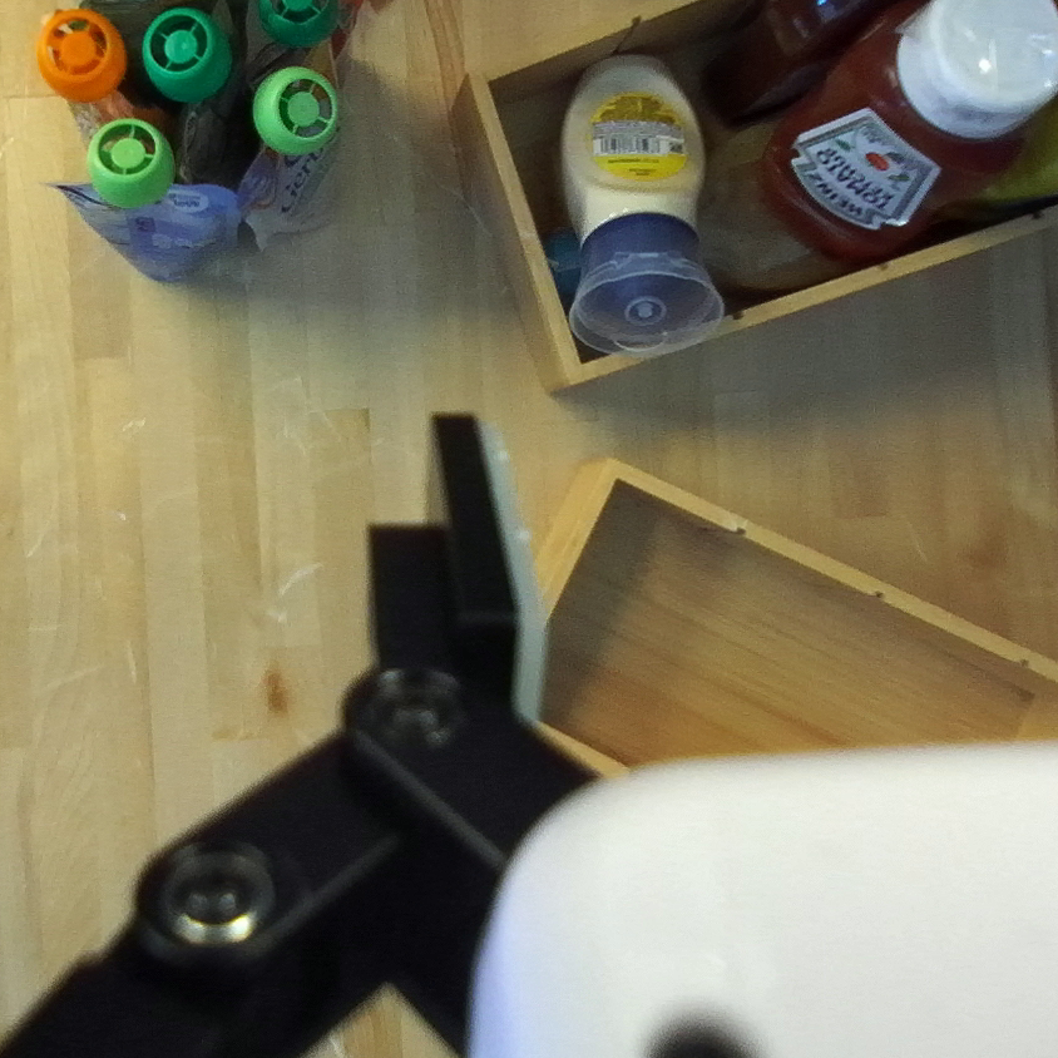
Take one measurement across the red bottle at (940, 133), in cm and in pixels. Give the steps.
Real size ≈ 7.0 cm
Edges: (853, 46), (988, 181)
Apparent size = √((988 − 853)² + (181 − 46)²) = 191 px
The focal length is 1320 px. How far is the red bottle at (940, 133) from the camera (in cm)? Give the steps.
Depth = focal length × real size / apparent size = 1320 × 7.0 / 191 = 48.4 cm
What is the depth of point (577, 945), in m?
0.071
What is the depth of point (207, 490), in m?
0.635
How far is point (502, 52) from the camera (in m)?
0.645
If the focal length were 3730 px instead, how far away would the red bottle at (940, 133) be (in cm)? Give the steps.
Depth = focal length × real size / apparent size = 3730 × 7.0 / 191 = 136.7 cm
